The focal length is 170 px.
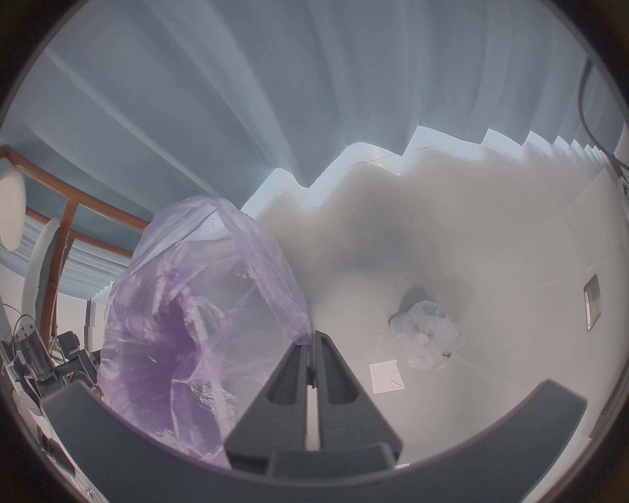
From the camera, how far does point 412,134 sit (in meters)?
0.303

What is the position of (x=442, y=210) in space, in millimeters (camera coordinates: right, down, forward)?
(260, -85, 287)

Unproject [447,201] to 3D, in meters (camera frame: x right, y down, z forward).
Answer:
(0.278, -0.106, 0.288)

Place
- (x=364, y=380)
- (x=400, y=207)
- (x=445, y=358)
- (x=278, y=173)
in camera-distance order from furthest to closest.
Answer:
(x=278, y=173) > (x=400, y=207) > (x=364, y=380) > (x=445, y=358)

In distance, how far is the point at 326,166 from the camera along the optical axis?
371 mm

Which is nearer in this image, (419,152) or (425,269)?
(425,269)

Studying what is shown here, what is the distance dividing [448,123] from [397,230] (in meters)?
0.306

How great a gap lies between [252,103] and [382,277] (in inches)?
14.44

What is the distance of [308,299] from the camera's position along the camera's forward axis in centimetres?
32.7

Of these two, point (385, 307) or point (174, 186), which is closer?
point (385, 307)

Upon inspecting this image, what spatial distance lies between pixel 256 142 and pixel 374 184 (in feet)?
0.935

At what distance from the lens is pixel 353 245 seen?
32.8cm

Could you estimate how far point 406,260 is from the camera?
0.934 ft

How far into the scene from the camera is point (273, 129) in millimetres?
253

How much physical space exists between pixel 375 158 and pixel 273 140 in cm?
24.9

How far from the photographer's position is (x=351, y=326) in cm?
28.3

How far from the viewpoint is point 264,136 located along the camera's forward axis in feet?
0.956

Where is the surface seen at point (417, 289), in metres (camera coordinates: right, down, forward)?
(0.180, 0.064, 0.264)

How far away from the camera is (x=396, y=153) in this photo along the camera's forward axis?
33.4 centimetres

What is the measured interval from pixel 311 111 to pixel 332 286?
1.102 ft

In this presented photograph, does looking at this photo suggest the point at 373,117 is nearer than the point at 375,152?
Yes

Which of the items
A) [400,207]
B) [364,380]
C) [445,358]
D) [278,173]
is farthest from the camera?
[278,173]

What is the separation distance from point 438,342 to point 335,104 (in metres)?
0.441
